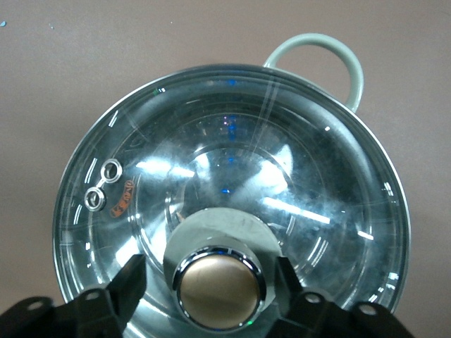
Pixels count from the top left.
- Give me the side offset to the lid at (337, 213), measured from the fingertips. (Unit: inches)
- 3.6 in right
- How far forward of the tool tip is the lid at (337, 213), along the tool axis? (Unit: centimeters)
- 3.8 cm
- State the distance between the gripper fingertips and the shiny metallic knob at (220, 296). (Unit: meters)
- 0.035 m
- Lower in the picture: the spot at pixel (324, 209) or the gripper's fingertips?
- the gripper's fingertips
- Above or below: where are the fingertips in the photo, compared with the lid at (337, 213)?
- below
